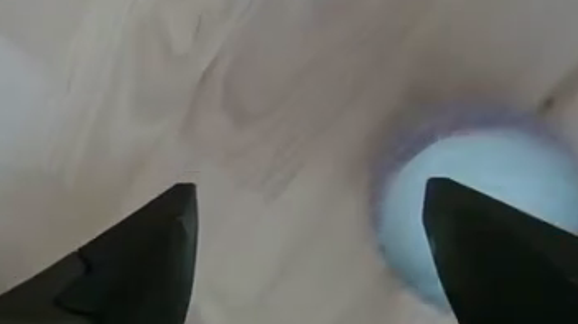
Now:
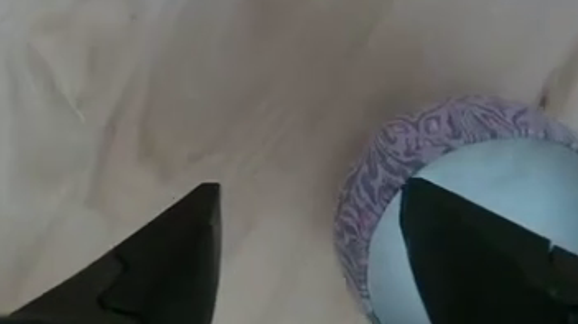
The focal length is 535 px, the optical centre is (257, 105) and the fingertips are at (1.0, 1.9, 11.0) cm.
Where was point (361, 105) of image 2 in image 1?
[396, 92]
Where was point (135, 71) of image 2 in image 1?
[228, 40]
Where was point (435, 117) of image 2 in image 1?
[454, 110]
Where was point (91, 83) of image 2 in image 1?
[195, 45]
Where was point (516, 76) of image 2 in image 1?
[525, 80]
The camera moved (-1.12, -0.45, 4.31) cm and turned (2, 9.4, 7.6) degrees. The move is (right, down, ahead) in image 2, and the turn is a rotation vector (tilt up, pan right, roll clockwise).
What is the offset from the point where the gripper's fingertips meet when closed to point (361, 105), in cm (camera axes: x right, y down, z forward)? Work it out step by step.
In image 1: (396, 92)
Lens distortion: small
Corrected for the turn = (396, 92) rotated by (-2, -9.4, -7.6) degrees = (304, 99)
Disparity in x = 304 - 361 = -57 px
Pixels from centre = 304 - 257 = 47 px
Depth = (focal length · move right - pixels from centre · move ahead) / disparity = (535 · (-1.12) - 47 · 4.31) / (-57) = (-599.2 - 202.57) / (-57) = -801.77 / (-57) = 14.1 cm
Right of the camera = (x - centre x) · depth / focal length = (361 - 257) · 14.1 / 535 = 2.7 cm
Down from the camera = (y - centre y) · depth / focal length = (105 - 105) · 14.1 / 535 = 0.0 cm
Offset = (right, down, depth) - fingertips = (2.7, 0.0, 14.1) - (1.0, 1.9, 11.0) = (1.7, -1.9, 3.1) cm
Between the fingers? no
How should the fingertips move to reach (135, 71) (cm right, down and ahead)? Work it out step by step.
In image 1: (228, 40)
Lens distortion: small
Corrected for the turn = (228, 40) rotated by (-2, -9.4, -7.6) degrees = (132, 68)
Disparity in x = 132 - 135 = -3 px, too small to triangulate
Depth ≈ 13.6 cm
Right of the camera = (x - centre x) · depth / focal length = (135 - 257) · 13.6 / 535 = -3.1 cm
Down from the camera = (y - centre y) · depth / focal length = (71 - 105) · 13.6 / 535 = -0.9 cm
Offset = (right, down, depth) - fingertips = (-3.1, -0.9, 13.6) - (1.0, 1.9, 11.0) = (-4.1, -2.8, 2.6) cm
Between the fingers? no
